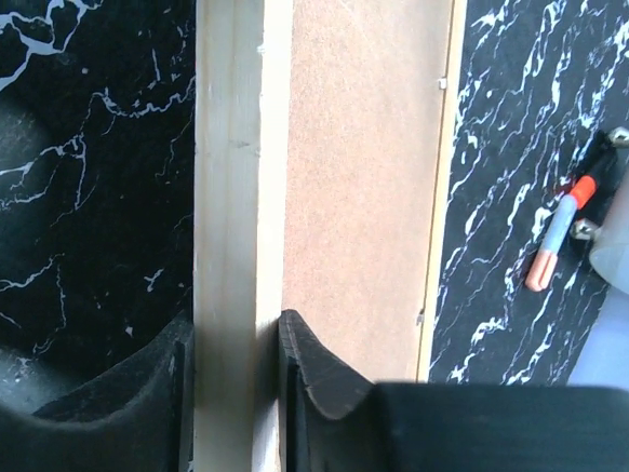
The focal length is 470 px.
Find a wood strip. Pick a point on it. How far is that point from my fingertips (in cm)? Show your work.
Where the fingertips would meet: at (237, 319), depth ≈ 14.9 cm
Wood strip: at (243, 26), depth ≈ 11.8 cm
Ahead = object depth - fingertip depth = 11.8 - 14.9 = -3.1 cm
Right of the fingertips ≈ 0.3 cm
Down from the fingertips ≈ -7.8 cm
Distance = sqrt(ahead^2 + right^2 + down^2) = sqrt((-3.1)^2 + 0.3^2 + (-7.8)^2) = 8.4 cm
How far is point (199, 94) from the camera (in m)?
0.126
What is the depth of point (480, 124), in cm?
44.3
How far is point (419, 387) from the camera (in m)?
0.035
